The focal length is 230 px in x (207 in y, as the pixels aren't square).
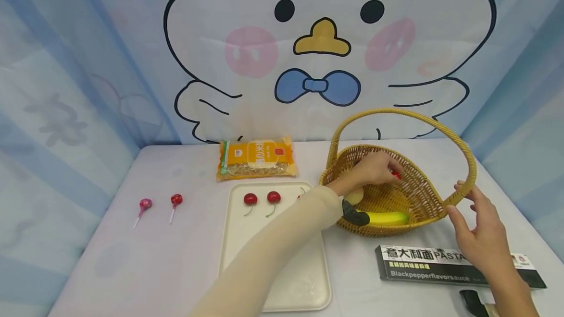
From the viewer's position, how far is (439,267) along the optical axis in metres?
0.449

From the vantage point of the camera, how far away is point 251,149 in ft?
2.146

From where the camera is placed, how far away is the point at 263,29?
450 millimetres

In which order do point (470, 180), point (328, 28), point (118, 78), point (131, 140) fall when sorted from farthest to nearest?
1. point (131, 140)
2. point (118, 78)
3. point (328, 28)
4. point (470, 180)

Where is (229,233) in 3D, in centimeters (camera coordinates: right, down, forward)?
(-11.7, 18.5, 52.1)

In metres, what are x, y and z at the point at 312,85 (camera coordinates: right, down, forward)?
(0.076, -0.206, 0.590)

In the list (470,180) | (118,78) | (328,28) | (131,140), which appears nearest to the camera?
(470,180)

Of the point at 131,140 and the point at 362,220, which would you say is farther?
the point at 131,140

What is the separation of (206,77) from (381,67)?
403 mm

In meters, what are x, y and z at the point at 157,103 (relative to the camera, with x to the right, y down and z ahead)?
(-0.334, -0.161, 0.620)

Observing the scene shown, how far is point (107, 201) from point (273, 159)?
42.4 cm

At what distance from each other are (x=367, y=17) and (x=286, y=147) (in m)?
0.388

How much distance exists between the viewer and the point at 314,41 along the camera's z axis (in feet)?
1.655

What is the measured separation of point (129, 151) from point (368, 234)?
67.0cm

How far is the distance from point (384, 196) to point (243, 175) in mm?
370

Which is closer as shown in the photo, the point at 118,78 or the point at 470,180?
the point at 470,180

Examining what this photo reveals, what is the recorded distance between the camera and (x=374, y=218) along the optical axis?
0.496 metres

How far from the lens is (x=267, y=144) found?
67.7cm

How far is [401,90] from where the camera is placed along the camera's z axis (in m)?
0.610

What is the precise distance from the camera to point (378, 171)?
0.465 metres

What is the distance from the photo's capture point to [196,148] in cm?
70.6

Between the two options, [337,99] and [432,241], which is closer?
[432,241]

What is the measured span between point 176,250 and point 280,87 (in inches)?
18.47
